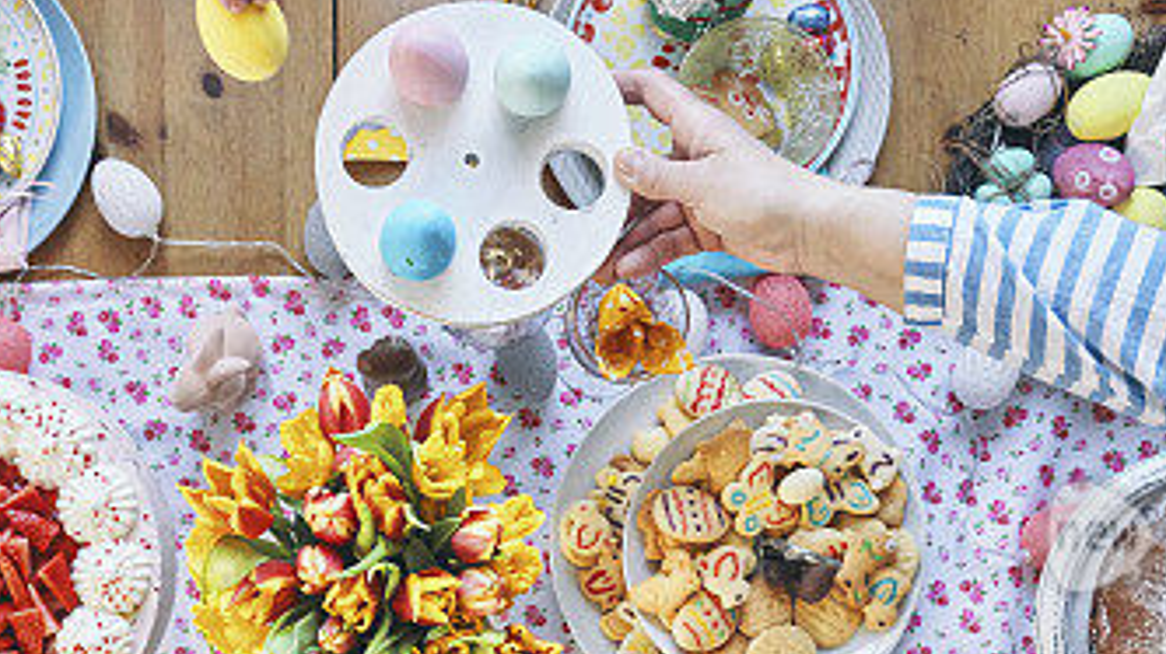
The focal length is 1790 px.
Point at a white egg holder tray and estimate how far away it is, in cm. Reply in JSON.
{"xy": [474, 169], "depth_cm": 126.7}
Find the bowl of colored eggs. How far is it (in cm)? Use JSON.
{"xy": [1101, 113], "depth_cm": 137.8}
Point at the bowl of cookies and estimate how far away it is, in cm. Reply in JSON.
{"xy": [772, 550], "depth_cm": 123.1}
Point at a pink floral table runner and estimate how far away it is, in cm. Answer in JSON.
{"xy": [306, 333], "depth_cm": 143.0}
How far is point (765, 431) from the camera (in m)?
1.228
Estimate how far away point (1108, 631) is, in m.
1.291
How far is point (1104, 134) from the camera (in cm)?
138.5
